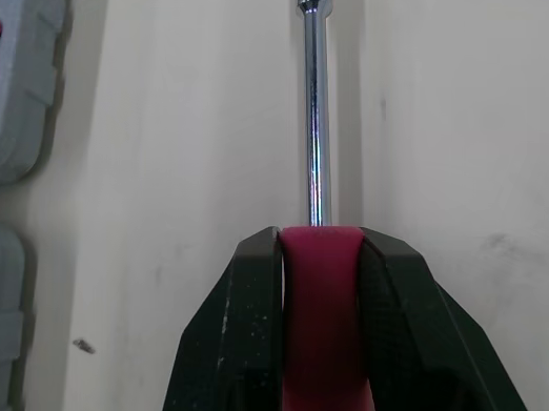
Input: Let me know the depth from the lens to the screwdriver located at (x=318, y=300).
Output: 8.4 centimetres.
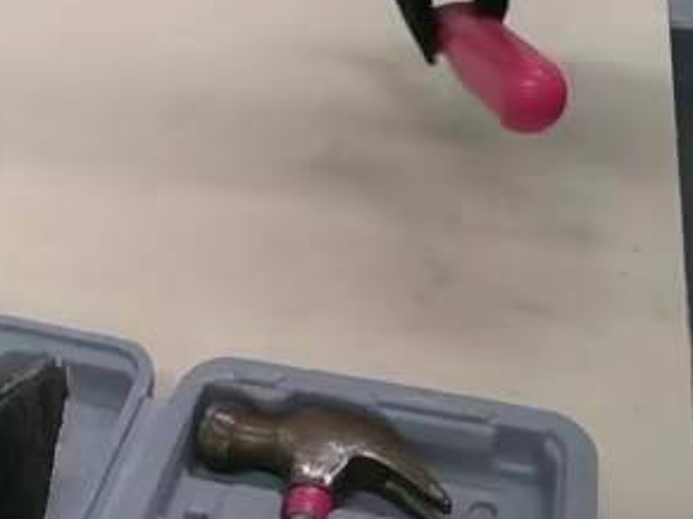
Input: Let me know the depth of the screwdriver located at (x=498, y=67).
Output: 31.2 centimetres.
